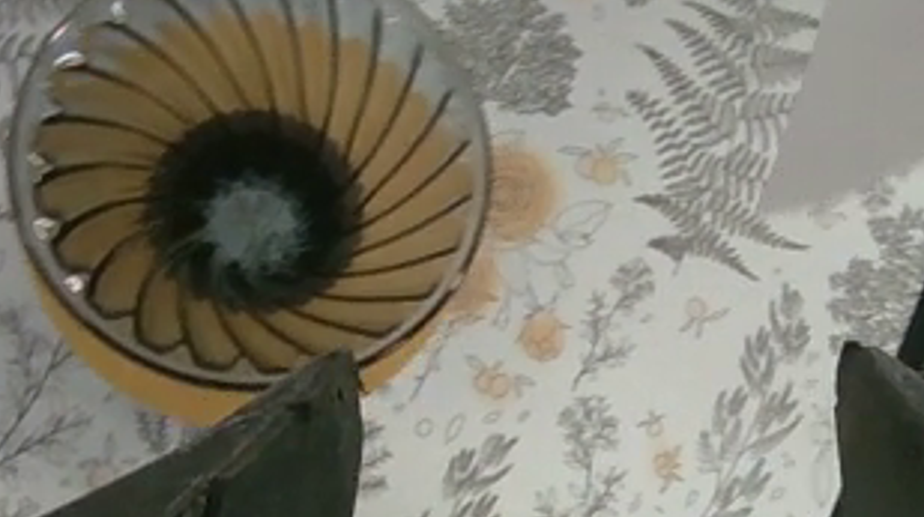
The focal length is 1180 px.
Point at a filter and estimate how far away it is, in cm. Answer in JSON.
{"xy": [249, 162], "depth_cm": 33.8}
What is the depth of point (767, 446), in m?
0.47
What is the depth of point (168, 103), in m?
0.30
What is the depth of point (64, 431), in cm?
39.5
